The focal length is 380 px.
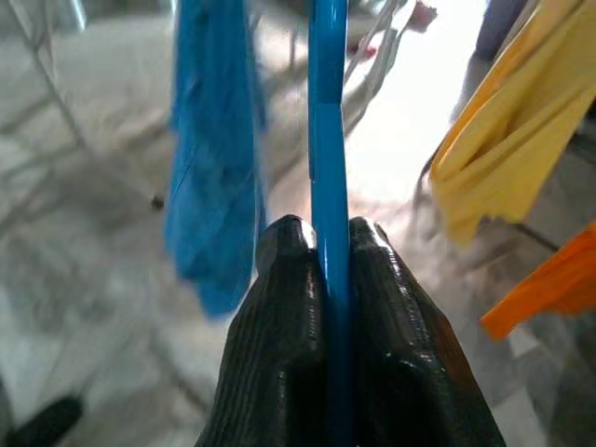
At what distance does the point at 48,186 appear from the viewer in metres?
0.99

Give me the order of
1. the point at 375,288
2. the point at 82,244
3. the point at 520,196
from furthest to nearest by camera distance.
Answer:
1. the point at 82,244
2. the point at 520,196
3. the point at 375,288

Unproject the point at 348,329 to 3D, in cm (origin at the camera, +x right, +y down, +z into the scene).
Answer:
(0.9, 2.0, 6.8)

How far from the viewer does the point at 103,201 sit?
992 millimetres

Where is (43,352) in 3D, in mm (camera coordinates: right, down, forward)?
(-526, 273, 780)

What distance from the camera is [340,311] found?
6.9 centimetres

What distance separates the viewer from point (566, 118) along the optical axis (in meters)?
0.63

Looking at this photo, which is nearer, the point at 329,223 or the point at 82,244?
the point at 329,223

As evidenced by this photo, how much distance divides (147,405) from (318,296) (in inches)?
32.64

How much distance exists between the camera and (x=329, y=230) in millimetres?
76

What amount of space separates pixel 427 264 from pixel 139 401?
79.3 centimetres

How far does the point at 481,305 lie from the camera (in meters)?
1.01

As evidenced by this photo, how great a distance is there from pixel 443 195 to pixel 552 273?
0.867ft

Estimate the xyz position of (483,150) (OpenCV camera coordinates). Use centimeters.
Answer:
(38.8, -14.6, 78.2)

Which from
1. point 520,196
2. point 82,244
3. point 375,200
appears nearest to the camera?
point 520,196

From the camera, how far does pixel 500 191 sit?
751 millimetres

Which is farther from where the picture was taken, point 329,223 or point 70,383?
point 70,383

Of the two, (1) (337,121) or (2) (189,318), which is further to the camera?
(2) (189,318)

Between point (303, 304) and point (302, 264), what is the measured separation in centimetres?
1.1

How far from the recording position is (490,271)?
1.09 metres

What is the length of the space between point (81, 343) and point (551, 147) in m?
0.99

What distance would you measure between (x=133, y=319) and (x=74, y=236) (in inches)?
10.65

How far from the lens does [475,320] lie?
976mm
